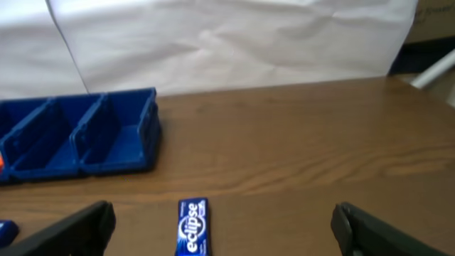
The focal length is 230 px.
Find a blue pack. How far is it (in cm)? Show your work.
Location: (193, 242)
Opposite edges: (178, 226), (207, 226)
Span in the image = 207 - 178 = 29 px
Real span: about 3.5 cm
Distance = focal length * real span / span in the image = 230 * 3.5 / 29 = 27.8 cm
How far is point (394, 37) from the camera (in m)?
0.587
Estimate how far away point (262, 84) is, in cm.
62.7
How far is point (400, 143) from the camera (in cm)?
41.6
